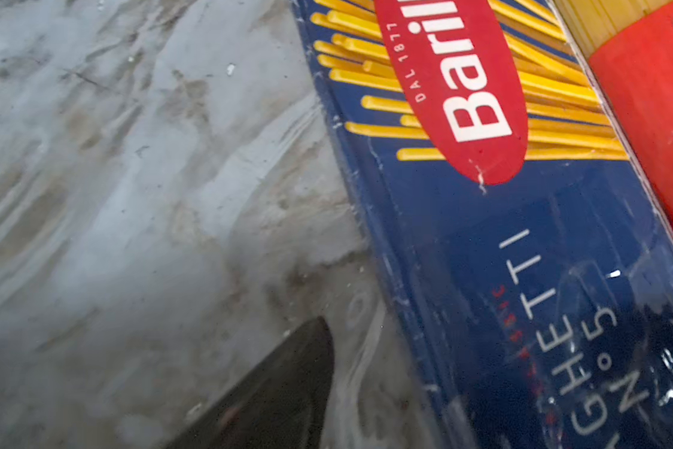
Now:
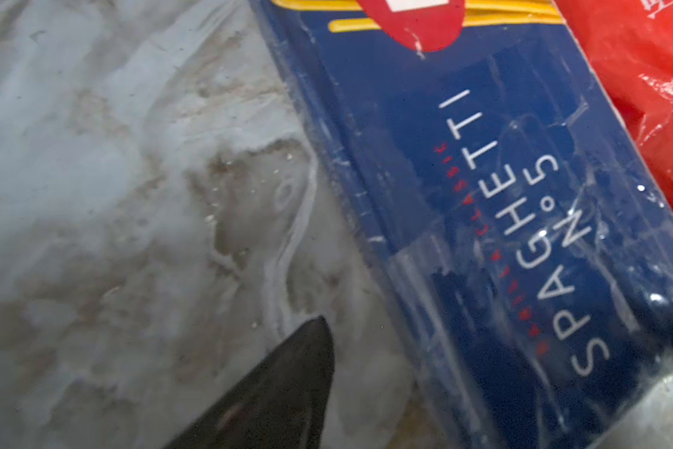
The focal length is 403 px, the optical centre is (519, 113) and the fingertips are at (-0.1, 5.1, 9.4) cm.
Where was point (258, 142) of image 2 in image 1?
[332, 254]
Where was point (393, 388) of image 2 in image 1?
out of view
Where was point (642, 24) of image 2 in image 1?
out of view
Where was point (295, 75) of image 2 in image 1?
[363, 206]
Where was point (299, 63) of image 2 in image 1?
[367, 194]
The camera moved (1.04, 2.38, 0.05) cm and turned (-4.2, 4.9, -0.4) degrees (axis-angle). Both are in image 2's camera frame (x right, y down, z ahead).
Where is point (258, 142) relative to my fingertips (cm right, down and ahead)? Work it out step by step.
Match in image 1: (332, 254)
Lens distortion: small, but non-square pixels can throw off triangulation
Depth ≈ 12.4 cm
Right of the camera = (x - centre x) * depth / focal length = (258 - 519) * 12.4 / 403 = -8.0 cm
Down from the camera = (y - centre y) * depth / focal length = (142 - 113) * 12.4 / 403 = 0.9 cm
Offset = (right, down, depth) - fingertips = (-8.0, 0.9, 12.4) - (-0.1, 5.1, 9.4) = (-7.9, -4.2, 3.0) cm
Would the fingertips close on that exact spot? no
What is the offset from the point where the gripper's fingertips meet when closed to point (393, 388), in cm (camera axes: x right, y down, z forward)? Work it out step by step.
Match in image 1: out of view, so can't triangulate
Depth ≈ 11.4 cm
Right of the camera ≈ -3.5 cm
Down from the camera ≈ 7.3 cm
Offset = (right, down, depth) - fingertips = (-3.5, 7.3, 11.4) - (-0.1, 5.1, 9.4) = (-3.4, 2.2, 2.0) cm
Would the fingertips close on that exact spot? no
